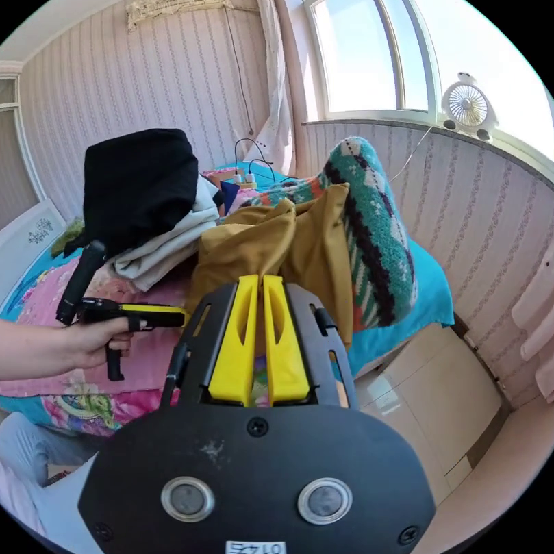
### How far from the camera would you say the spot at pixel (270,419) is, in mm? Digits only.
46

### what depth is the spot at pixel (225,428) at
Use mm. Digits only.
42

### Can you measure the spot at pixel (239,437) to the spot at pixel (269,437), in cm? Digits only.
0.8

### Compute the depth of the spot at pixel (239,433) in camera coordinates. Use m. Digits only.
0.042

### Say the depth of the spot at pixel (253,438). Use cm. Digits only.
4.1

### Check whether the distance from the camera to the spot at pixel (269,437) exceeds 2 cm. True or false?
true

